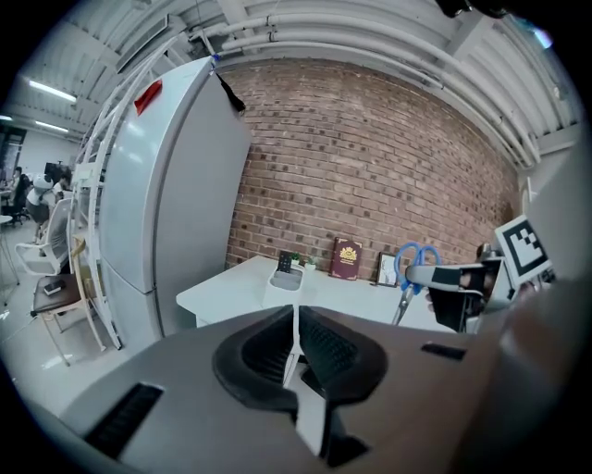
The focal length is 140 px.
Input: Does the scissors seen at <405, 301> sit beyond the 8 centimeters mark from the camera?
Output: yes
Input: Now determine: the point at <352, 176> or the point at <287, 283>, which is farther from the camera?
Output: point at <352, 176>
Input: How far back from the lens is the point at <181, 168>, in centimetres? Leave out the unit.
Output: 37.7
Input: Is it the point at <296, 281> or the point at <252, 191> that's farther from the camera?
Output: point at <252, 191>
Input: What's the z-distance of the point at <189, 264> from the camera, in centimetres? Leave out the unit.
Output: 52.1
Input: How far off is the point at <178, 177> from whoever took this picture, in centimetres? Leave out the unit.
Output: 37.8
